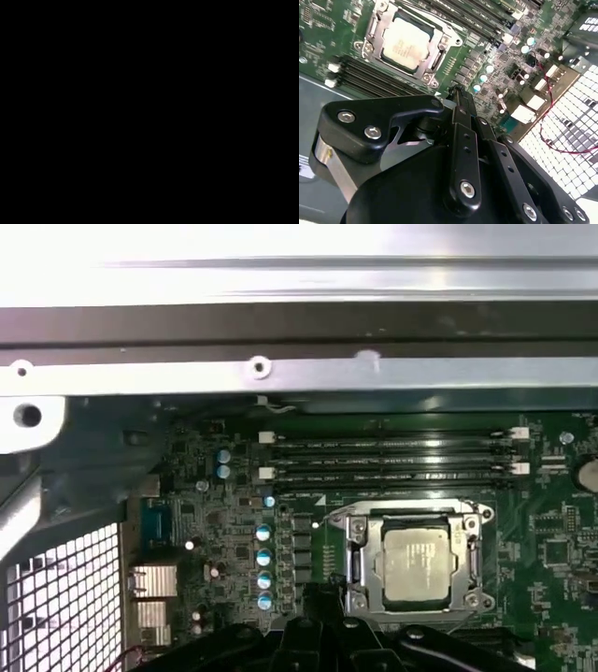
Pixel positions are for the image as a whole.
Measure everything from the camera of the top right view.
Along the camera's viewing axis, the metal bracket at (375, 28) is 189 mm out.
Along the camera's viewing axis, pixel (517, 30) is 178 mm out.
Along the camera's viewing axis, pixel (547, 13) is 185 mm out.
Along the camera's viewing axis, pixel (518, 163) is 107 mm out.
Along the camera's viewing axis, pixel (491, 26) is 189 mm out.
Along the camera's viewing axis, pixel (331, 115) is 70 mm out.
